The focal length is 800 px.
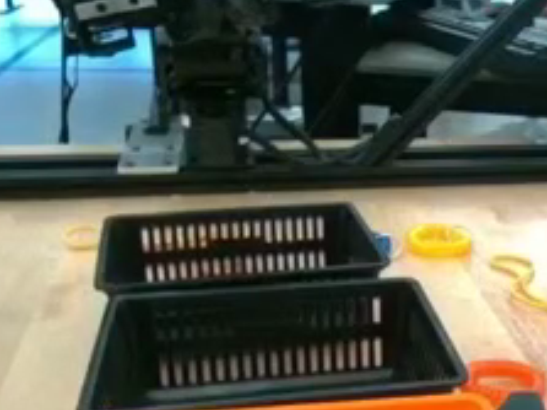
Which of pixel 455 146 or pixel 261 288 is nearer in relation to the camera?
pixel 261 288

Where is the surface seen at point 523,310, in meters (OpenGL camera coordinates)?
(0.162, -0.068, -0.497)

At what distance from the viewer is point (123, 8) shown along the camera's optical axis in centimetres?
56.6

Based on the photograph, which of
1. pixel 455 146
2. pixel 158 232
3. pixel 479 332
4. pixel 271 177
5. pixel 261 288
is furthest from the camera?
pixel 455 146

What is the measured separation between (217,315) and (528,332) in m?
0.19

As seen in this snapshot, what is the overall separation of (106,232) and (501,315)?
0.24m

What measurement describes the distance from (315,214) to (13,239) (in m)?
0.24

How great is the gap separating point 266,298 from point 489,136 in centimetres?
49.7

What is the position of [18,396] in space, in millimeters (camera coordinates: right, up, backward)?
(-126, -99, -441)

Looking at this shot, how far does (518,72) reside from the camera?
932 mm

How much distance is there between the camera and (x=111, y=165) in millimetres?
783

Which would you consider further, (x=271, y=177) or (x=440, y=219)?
(x=271, y=177)

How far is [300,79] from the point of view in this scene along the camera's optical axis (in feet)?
3.54

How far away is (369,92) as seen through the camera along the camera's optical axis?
1.06 meters

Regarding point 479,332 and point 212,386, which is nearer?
point 212,386

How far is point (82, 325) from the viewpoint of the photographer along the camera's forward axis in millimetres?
514

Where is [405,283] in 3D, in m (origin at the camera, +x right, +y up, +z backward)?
(0.070, -0.041, -0.416)

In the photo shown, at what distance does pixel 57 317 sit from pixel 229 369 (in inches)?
5.77

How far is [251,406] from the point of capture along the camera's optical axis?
311 mm

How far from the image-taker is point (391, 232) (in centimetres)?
64.5

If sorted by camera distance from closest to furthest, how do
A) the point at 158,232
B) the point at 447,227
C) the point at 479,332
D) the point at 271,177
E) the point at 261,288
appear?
1. the point at 261,288
2. the point at 479,332
3. the point at 158,232
4. the point at 447,227
5. the point at 271,177

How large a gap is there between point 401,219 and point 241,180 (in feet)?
0.52

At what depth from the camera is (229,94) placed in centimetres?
74.8
